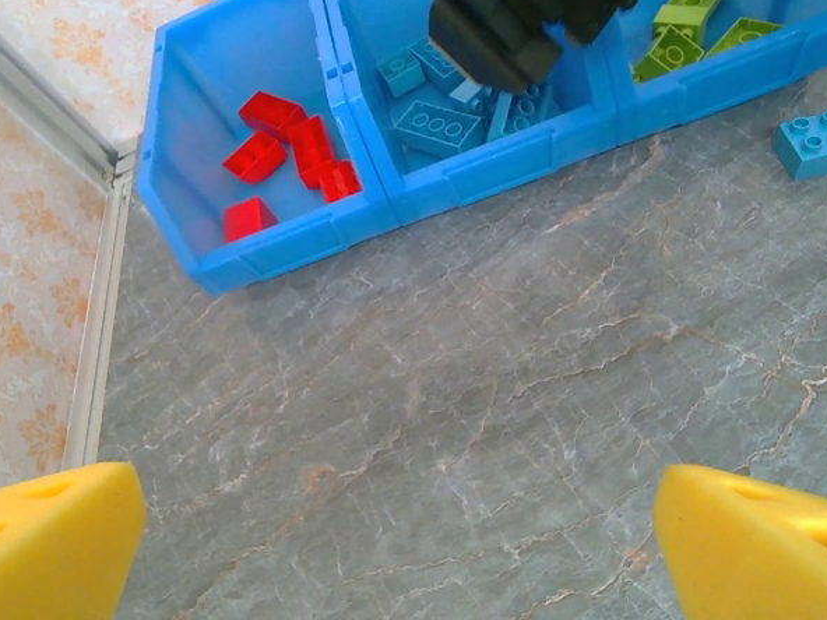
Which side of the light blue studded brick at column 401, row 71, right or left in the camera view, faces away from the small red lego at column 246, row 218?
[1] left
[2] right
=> [2]
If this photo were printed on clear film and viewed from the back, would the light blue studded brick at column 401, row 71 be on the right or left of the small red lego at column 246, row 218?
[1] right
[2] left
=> [2]
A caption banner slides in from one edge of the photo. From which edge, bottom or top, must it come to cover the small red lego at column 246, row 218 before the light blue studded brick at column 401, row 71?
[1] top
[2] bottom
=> [2]
